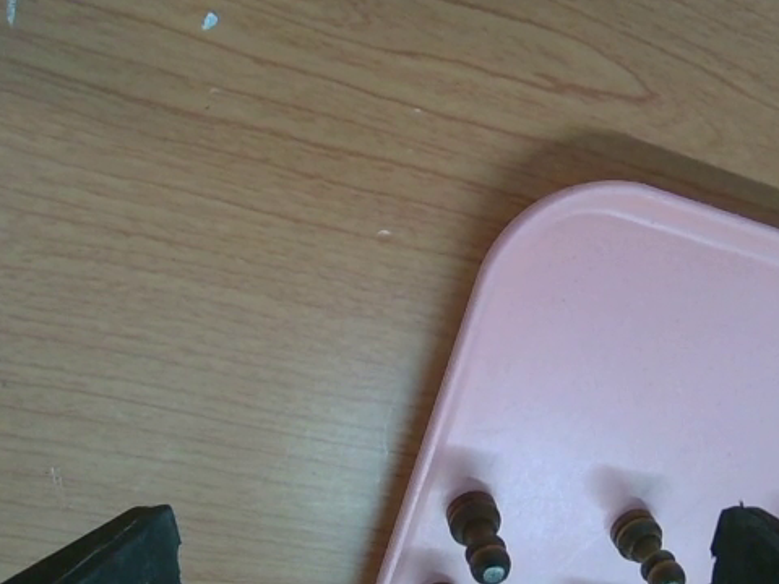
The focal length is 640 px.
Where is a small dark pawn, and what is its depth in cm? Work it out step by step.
Pixel: (474, 518)
Edge pixels: (461, 495), (503, 579)
Span in pixels = √((503 − 461)² + (579 − 495)²) = 94 px
True span ≈ 2.8 cm
Distance from the camera = focal length × true span / span in pixels = 640 × 2.8 / 94 = 19.1 cm
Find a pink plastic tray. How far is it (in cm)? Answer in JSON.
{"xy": [687, 359], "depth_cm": 19.0}
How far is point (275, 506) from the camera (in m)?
0.19
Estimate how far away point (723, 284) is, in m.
0.18
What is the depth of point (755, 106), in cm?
17.0
